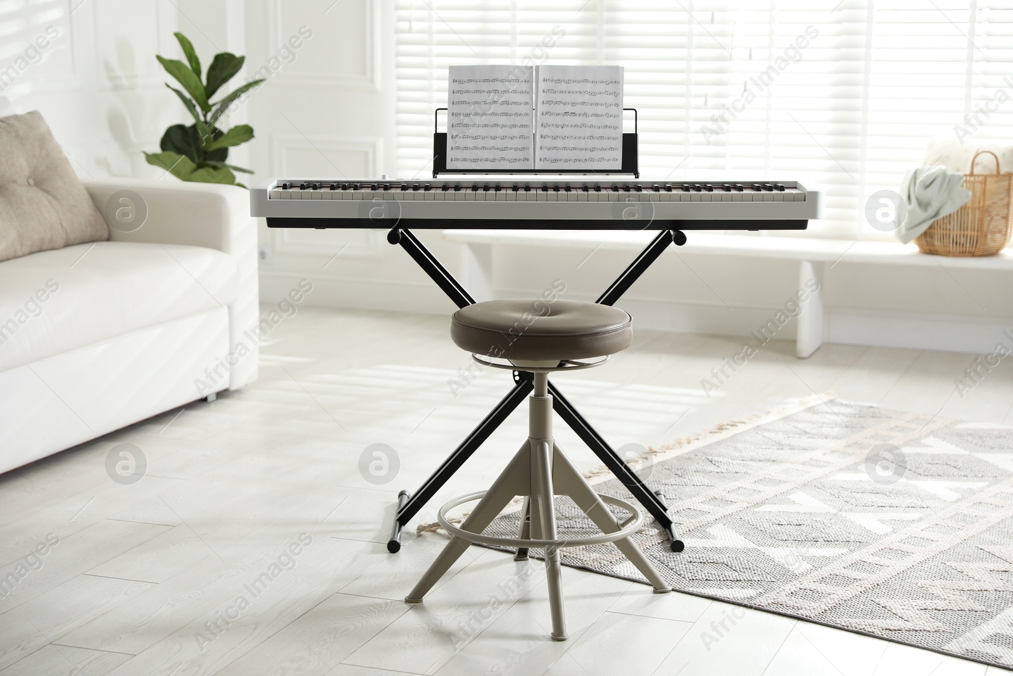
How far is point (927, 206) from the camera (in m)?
3.994
